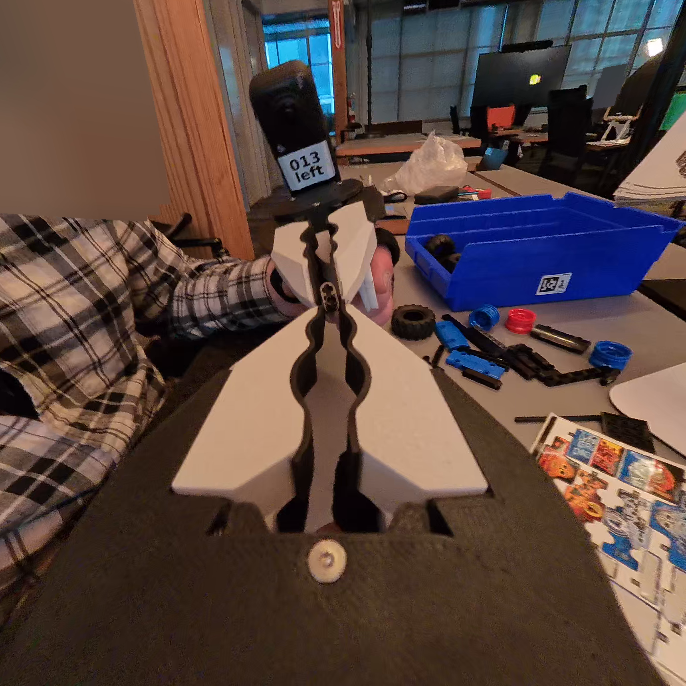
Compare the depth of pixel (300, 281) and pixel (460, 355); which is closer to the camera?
pixel (300, 281)
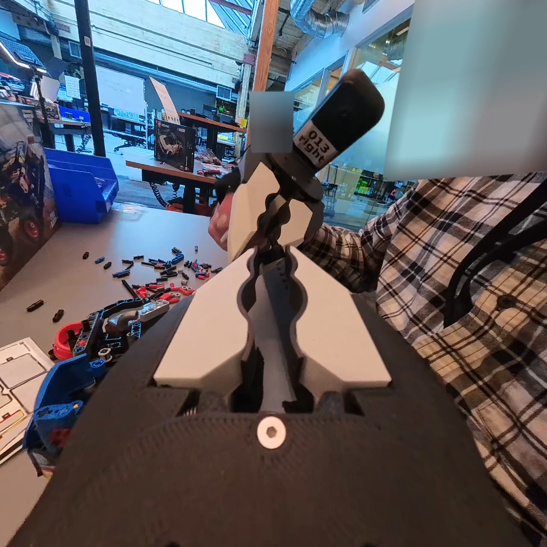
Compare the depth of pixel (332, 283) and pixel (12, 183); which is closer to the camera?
pixel (332, 283)
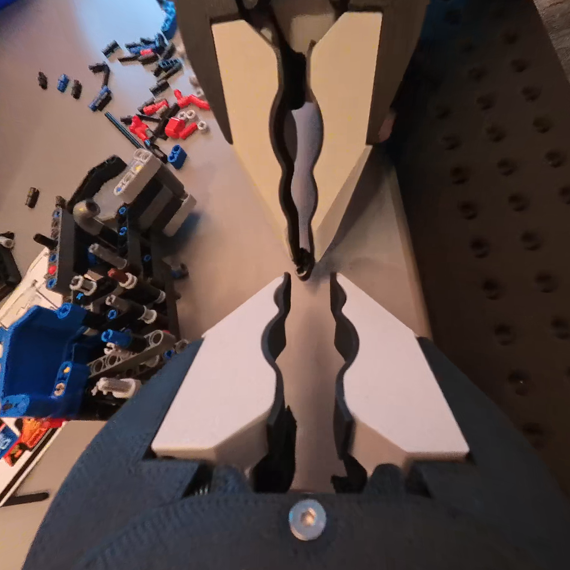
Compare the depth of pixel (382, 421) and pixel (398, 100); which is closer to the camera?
pixel (382, 421)
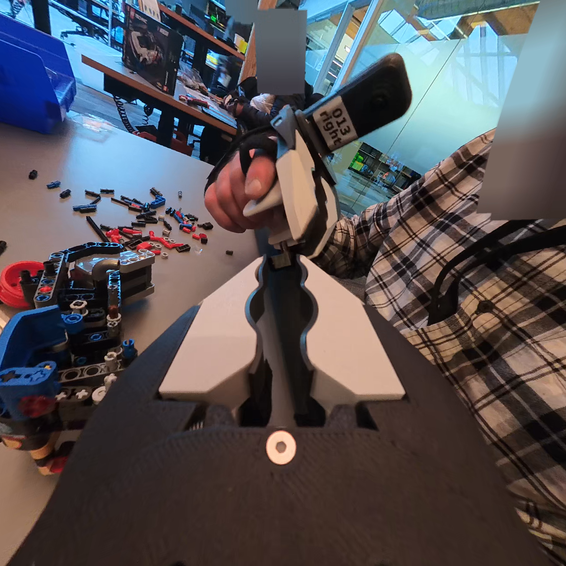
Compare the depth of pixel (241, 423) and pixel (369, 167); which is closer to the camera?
pixel (241, 423)
